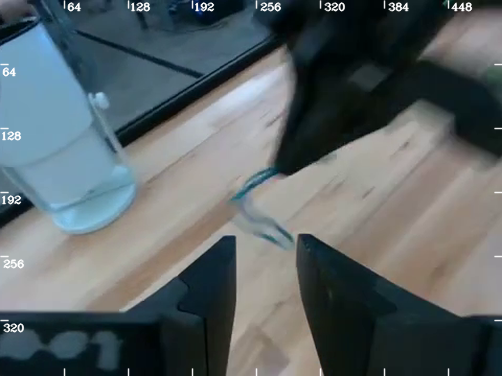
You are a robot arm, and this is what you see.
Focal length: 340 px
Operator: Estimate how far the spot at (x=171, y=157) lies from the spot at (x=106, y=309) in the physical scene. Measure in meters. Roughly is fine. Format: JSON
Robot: {"result_m": 0.20}
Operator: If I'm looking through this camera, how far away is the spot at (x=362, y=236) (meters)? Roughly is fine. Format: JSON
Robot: {"result_m": 0.29}
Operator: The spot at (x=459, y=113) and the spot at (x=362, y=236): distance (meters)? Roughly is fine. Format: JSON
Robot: {"result_m": 0.17}
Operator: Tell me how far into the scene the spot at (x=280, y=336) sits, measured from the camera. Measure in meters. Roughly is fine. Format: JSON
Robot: {"result_m": 0.24}
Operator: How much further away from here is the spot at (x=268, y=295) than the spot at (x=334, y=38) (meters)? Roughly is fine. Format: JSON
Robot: {"result_m": 0.07}
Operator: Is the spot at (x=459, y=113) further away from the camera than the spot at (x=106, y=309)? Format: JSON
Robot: {"result": false}
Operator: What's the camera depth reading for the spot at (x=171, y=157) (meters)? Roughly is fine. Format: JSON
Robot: {"result_m": 0.43}
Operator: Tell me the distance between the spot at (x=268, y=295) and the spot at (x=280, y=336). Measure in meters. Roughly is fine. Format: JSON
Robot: {"result_m": 0.03}
